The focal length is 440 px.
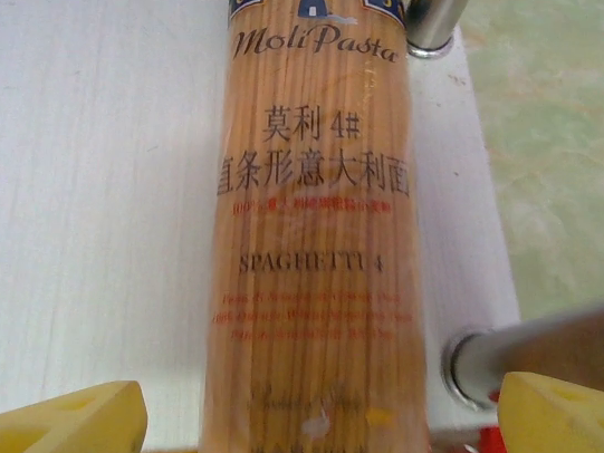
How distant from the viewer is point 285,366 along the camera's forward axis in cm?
12.9

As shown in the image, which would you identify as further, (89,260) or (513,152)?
(513,152)

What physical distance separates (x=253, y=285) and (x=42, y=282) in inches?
3.25

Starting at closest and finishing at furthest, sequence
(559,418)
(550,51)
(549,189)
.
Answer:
(559,418)
(549,189)
(550,51)

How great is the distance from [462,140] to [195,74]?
124 millimetres

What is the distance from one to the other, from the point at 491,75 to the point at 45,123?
26.6 cm

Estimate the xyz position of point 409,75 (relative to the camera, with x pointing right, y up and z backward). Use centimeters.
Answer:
(4.6, 6.5, -18.6)

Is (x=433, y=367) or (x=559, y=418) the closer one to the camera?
(x=559, y=418)

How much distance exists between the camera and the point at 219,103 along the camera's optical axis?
190mm

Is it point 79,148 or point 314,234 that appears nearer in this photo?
point 314,234

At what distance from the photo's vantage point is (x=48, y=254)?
0.538 feet

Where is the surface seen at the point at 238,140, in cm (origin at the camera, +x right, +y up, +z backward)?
(-2.3, 3.1, -15.7)

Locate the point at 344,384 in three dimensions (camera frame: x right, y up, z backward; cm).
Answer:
(1.3, -4.7, -12.8)

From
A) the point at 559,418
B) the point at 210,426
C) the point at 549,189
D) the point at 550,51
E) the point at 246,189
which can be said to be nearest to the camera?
the point at 559,418

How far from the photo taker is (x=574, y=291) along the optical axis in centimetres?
24.4

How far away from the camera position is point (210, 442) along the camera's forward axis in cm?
12.7

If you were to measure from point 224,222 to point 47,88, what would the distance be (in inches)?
4.24

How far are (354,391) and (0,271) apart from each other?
134mm

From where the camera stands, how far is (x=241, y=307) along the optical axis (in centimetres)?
13.7

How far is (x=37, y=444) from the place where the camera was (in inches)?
2.61

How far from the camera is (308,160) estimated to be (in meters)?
0.152

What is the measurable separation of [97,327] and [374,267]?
101mm

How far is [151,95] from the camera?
190mm
